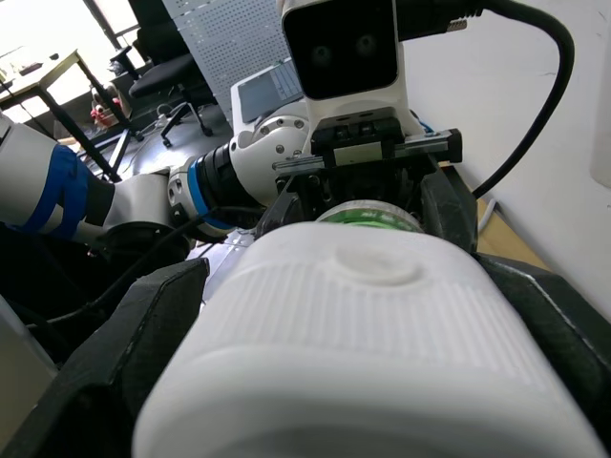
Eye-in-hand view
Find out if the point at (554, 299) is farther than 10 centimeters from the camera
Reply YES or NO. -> NO.
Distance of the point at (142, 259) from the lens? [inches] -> 11.1
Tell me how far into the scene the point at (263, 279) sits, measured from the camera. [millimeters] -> 66
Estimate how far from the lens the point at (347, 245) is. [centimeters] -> 7.2
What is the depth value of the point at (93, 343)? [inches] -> 2.5
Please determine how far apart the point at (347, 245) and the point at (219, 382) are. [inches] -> 1.3
